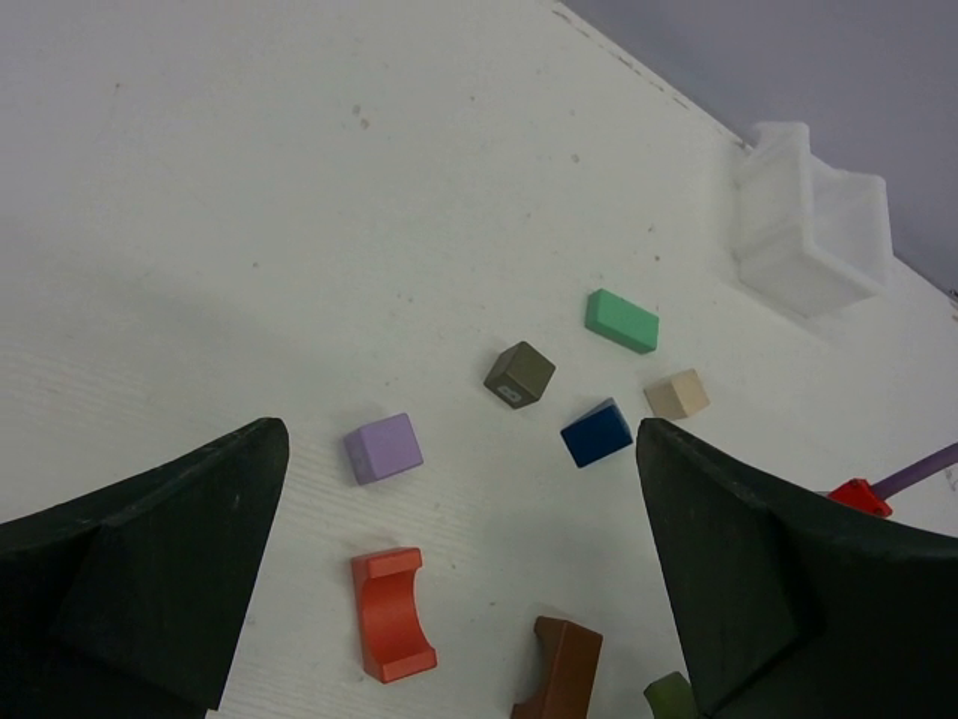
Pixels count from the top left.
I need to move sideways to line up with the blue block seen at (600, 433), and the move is 8.5 centimetres to the right.
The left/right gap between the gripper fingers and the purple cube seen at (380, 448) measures 4.8 centimetres to the left.
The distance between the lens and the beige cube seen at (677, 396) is 42.4 centimetres.
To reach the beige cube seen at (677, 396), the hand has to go right.
